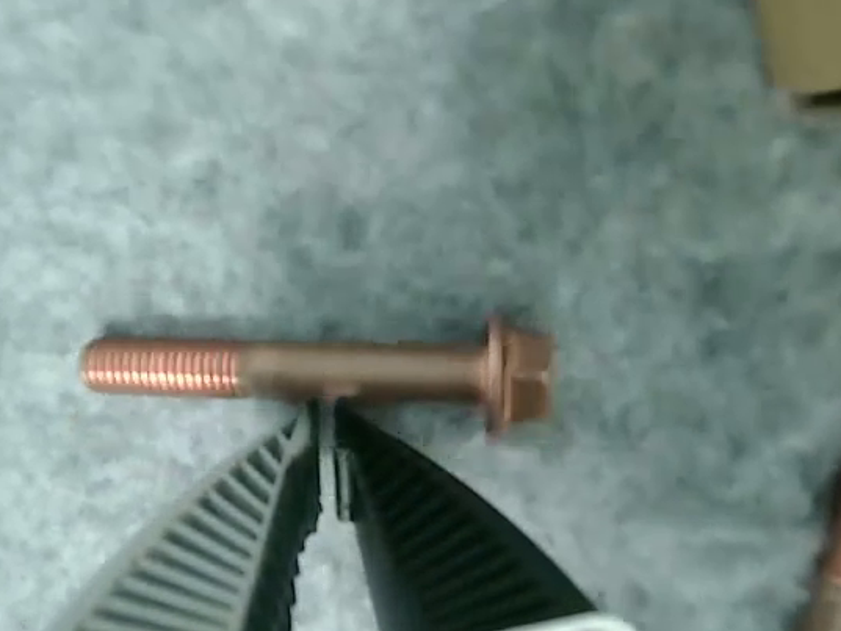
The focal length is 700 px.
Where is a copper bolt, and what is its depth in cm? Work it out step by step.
Pixel: (321, 367)
Opposite edges: (123, 336), (550, 380)
Span in pixels = sqrt((550 - 123)^2 + (380 - 336)^2) = 429 px
True span: about 7.7 cm
Distance from the camera = focal length * true span / span in pixels = 700 * 7.7 / 429 = 12.6 cm
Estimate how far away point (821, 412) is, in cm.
12.7
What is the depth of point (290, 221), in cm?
12.5
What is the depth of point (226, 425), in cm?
13.4
